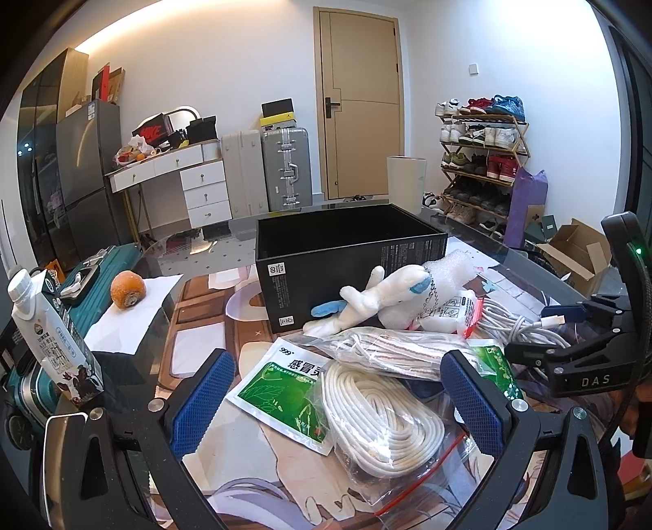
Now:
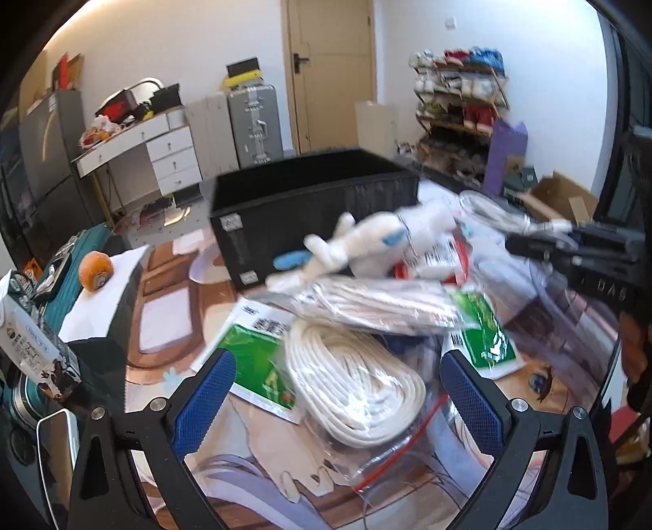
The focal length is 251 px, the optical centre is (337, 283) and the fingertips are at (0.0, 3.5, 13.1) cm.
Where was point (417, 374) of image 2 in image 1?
[437, 416]
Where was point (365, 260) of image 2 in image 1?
[393, 308]
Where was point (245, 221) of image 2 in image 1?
[288, 268]
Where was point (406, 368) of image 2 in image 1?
[428, 410]
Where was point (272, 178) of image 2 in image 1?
[310, 228]
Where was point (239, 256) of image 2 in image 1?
[280, 300]
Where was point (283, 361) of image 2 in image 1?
[319, 398]
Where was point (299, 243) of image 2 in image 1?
[336, 294]
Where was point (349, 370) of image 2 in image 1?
[377, 410]
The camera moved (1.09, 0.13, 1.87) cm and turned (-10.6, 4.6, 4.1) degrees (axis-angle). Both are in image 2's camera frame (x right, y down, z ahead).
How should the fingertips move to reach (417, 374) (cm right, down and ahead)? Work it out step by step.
Same point in image 1: (437, 416)
Lens distortion: too large to triangulate
Estimated depth ~ 12.8 cm
Right of the camera ~ 4.4 cm
Down from the camera ~ 5.1 cm
From the fingertips = (right, down, depth) - fingertips = (4.4, 5.1, 12.8) - (0.0, 3.5, 13.1) = (4.4, 1.6, -0.3) cm
Would closing now pinch that exact spot? maybe
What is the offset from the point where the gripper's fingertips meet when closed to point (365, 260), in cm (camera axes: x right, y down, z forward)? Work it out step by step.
Same point in image 1: (393, 308)
Lens distortion: small
Corrected for the turn = (393, 308) rotated by (10.6, -4.6, -4.1) degrees = (372, 258)
Parallax in x = 372 - 365 = 7 px, too small to triangulate
Estimated depth ~ 18.2 cm
Right of the camera = (x - centre x) * depth / focal length = (365 - 337) * 18.2 / 251 = 2.0 cm
Down from the camera = (y - centre y) * depth / focal length = (260 - 283) * 18.2 / 251 = -1.7 cm
From the fingertips = (right, down, depth) - fingertips = (2.0, -1.7, 18.2) - (0.0, 3.5, 13.1) = (2.0, -5.2, 5.1) cm
Would closing now pinch that exact spot? no
